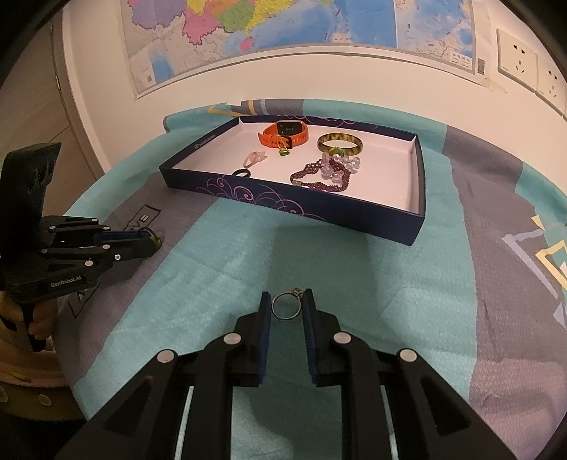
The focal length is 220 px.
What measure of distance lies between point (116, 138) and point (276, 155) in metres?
1.05

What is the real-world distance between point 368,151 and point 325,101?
0.15 m

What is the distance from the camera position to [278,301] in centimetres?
13.8

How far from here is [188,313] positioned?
0.14 meters

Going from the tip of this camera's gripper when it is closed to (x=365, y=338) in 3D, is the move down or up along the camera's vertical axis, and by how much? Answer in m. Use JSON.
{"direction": "down", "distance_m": 0.019}

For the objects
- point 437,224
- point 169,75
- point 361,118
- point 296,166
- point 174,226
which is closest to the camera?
point 437,224

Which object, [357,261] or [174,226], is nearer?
[357,261]

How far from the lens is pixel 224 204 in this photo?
0.703 feet

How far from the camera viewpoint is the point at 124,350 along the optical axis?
0.12 meters

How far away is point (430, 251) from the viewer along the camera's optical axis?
147 millimetres

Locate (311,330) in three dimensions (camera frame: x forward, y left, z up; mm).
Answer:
(86, -11, -36)

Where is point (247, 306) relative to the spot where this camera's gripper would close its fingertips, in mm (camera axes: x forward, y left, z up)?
(8, 26, -5)

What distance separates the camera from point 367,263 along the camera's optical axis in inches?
5.84

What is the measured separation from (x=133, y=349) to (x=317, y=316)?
5.39 inches

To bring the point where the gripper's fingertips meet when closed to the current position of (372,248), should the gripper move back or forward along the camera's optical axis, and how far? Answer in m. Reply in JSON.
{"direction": "forward", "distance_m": 0.027}

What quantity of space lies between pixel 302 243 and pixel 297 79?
340 millimetres

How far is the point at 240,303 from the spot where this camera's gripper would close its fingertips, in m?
0.03

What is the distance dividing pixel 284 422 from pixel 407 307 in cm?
10.3

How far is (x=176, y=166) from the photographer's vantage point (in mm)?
259

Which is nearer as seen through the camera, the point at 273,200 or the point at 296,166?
the point at 273,200

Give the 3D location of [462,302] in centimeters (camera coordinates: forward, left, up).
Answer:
(11.3, -12.8, -4.2)

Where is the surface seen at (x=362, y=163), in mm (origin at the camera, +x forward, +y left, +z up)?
(236, -94, 98)

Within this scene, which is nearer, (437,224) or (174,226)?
(437,224)

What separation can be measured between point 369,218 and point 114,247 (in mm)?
209

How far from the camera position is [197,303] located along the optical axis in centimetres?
14.2

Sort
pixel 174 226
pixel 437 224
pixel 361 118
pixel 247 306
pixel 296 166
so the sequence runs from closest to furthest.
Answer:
pixel 247 306, pixel 437 224, pixel 174 226, pixel 296 166, pixel 361 118

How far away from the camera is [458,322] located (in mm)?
105
